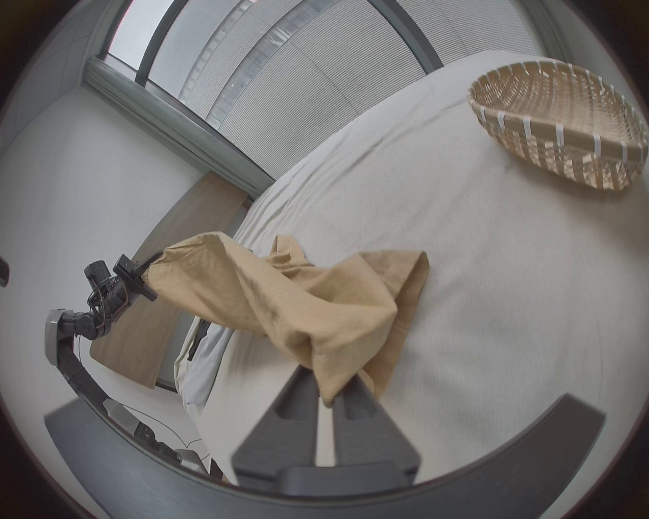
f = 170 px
The surface at <311, 215> vs the surface at <278, 127>, which is nearer the lens?
A. the surface at <278, 127>
B. the surface at <311, 215>
Answer: B
please estimate depth for the surface at <457, 313>
A. 0.121 m
B. 0.076 m
Answer: A
Which is further into the scene, the surface at <354, 171> or the surface at <394, 198>?
A. the surface at <394, 198>
B. the surface at <354, 171>
Answer: B
So how far is the surface at <278, 127> from the surface at <177, 348>?
A. 6.929 m
B. 14.546 m
C. 3.300 m
D. 1.572 m
Answer: D
Is the surface at <404, 363> more remote from the camera than the surface at <177, 348>?
A. Yes
B. No
Answer: B
Compute the norm of the vector from the surface at <404, 363> to the surface at <354, 171>.
A. 0.786 m
B. 0.211 m
C. 0.407 m
Answer: C
